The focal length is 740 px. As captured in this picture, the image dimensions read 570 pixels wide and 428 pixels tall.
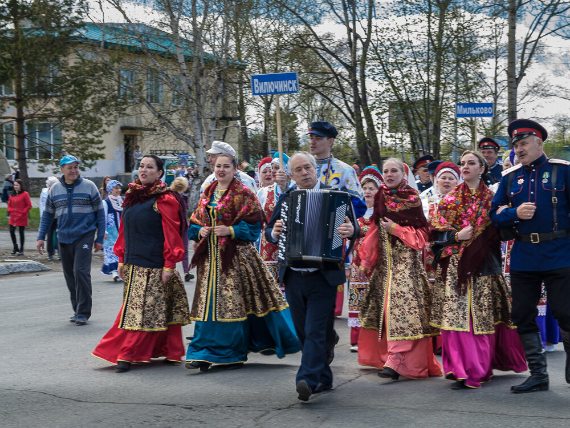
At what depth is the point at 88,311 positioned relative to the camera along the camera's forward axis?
9.28m

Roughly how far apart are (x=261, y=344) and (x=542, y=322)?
2.85m

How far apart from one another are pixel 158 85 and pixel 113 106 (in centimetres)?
399

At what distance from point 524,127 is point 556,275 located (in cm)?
116

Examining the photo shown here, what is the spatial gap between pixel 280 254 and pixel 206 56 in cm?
1546

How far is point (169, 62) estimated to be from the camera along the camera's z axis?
2110 centimetres

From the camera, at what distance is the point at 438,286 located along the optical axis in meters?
6.15

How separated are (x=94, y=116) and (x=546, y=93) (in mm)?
19000

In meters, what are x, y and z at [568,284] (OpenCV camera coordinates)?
(2.16, 0.54, 5.56)

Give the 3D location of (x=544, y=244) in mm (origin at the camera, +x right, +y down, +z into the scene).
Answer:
(1972, 232, 5542)

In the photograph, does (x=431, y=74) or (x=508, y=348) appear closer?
(x=508, y=348)

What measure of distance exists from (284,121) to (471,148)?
52.1 ft

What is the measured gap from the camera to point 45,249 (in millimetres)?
19931

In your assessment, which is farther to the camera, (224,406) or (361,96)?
(361,96)

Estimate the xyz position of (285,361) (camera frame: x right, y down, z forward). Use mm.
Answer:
(3, 1419, 7092)

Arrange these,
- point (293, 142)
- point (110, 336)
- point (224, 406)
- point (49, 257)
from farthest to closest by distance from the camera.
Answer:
point (293, 142), point (49, 257), point (110, 336), point (224, 406)

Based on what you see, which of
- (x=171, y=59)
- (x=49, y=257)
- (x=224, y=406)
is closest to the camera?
(x=224, y=406)

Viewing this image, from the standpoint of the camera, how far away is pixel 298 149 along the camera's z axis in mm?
39495

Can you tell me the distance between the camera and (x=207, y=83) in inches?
804

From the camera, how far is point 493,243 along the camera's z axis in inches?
239

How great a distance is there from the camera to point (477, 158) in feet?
20.0

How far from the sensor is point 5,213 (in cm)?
2852

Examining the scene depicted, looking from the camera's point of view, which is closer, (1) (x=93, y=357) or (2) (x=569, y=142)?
(1) (x=93, y=357)
